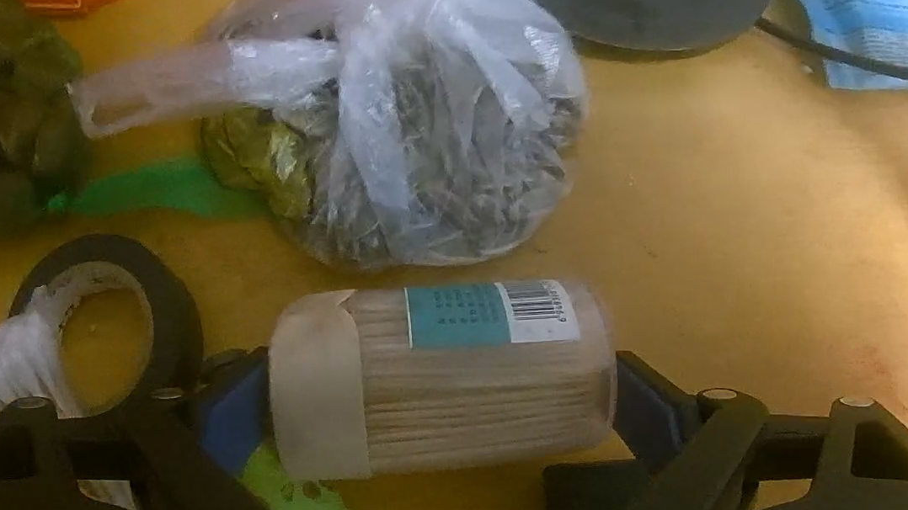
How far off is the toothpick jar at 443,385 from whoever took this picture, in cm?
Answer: 13.5cm
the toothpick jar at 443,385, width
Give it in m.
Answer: 0.044m
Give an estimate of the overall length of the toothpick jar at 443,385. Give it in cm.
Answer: 7.9cm
